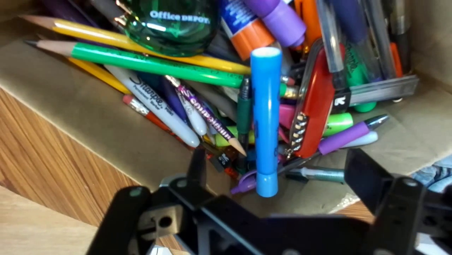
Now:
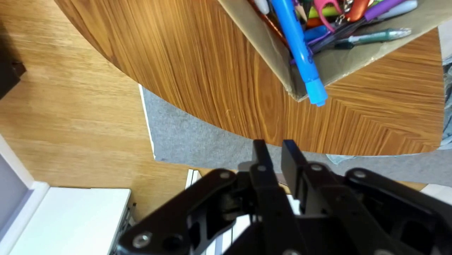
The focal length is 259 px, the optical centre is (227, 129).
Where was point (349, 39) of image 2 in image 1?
[301, 170]
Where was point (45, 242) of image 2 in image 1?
out of view
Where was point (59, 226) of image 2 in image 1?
out of view
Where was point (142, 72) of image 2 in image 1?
[51, 194]
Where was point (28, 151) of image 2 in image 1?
out of view
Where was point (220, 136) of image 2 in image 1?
hidden
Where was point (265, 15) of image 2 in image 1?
[194, 143]
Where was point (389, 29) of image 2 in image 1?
hidden
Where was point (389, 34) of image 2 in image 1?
hidden
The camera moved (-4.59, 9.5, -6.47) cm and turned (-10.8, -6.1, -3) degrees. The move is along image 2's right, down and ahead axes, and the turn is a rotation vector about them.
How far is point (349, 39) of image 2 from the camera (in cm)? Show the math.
Same point in image 1: (301, 170)
Lens distortion: small
Without the rotation = (301, 170) rotated by (10.8, 6.1, 3) degrees = (330, 126)
Disparity in y = 126 - 39 = 87 px
Pixels from centre = 126 - 129 = -3 px
Depth = (focal length * move down - pixels from centre * move ahead) / disparity = (259 * 9.5 - (-3) * (-6.47)) / 87 = (2460.5 - 19.41) / 87 = 2441.09 / 87 = 28.1 cm
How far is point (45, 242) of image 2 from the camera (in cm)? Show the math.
Same point in image 1: out of view, so can't triangulate
Depth ≈ 220.6 cm
